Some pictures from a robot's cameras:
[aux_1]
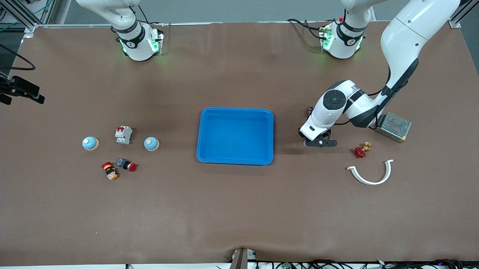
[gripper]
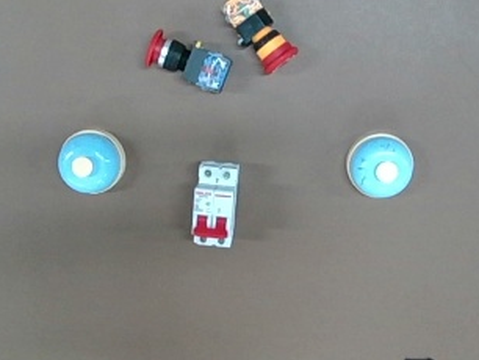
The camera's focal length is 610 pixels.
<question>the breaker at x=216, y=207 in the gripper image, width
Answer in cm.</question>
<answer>4.0 centimeters</answer>
